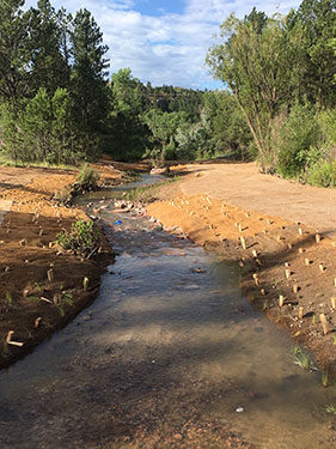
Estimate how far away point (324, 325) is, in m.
4.29
